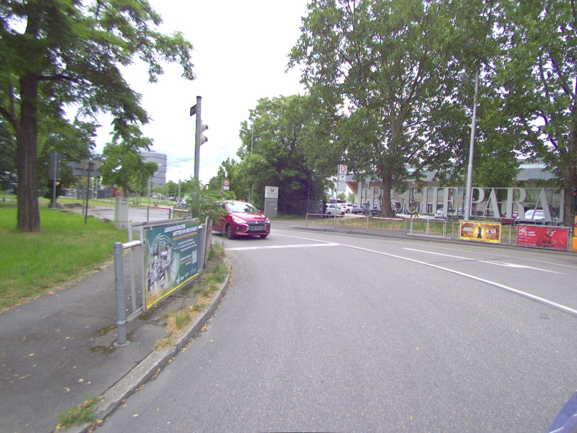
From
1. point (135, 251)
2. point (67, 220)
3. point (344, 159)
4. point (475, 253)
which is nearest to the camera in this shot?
point (135, 251)

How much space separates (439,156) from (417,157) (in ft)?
12.9

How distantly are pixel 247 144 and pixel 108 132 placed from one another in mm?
31012

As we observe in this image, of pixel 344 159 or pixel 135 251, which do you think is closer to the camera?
pixel 135 251

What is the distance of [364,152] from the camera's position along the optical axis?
22.3 metres

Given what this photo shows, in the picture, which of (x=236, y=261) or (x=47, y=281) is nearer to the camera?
(x=47, y=281)

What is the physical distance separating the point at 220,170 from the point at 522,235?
39148mm

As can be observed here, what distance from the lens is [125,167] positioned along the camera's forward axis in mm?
57546

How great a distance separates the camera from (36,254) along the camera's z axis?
6.54 m

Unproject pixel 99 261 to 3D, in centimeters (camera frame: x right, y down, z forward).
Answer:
(-365, 84, 709)

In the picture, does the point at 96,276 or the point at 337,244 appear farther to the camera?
the point at 337,244

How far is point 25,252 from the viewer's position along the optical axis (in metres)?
6.95

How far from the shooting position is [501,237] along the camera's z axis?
52.9ft

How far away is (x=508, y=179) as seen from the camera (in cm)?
3908

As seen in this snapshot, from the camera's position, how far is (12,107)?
32.2 feet

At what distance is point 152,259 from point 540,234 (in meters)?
16.5

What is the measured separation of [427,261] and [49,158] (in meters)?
24.3

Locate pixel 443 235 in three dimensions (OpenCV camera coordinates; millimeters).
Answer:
(7976, 956, 18084)

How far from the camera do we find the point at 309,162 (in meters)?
26.9

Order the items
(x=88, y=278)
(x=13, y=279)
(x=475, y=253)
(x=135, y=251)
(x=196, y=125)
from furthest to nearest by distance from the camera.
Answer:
1. (x=475, y=253)
2. (x=196, y=125)
3. (x=88, y=278)
4. (x=13, y=279)
5. (x=135, y=251)

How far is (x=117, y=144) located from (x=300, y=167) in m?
36.4

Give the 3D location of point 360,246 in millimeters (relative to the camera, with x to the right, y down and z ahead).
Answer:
(2410, 962, 11951)

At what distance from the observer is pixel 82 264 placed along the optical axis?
653cm
